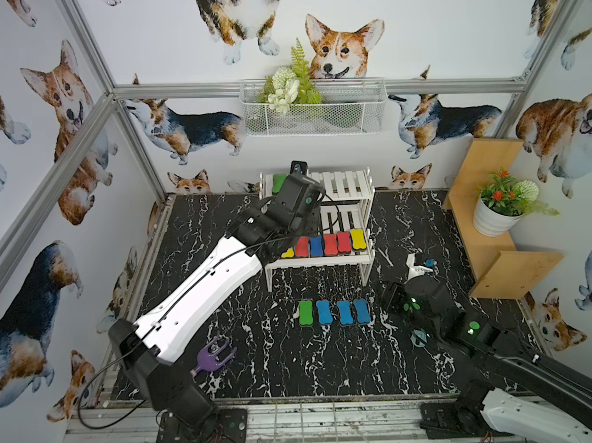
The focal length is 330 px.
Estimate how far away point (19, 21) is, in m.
0.656
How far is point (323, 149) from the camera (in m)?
1.136
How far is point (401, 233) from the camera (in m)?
1.121
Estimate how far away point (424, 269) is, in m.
0.698
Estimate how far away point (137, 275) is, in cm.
107.7
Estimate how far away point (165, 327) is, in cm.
42.4
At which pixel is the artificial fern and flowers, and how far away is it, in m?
(285, 88), 0.807 m
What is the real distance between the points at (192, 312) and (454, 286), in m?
0.823
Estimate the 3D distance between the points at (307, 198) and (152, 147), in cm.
80.4
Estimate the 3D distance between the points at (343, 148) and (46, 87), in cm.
81.8
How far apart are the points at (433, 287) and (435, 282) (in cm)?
1.4
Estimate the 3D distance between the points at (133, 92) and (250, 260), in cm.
75.6
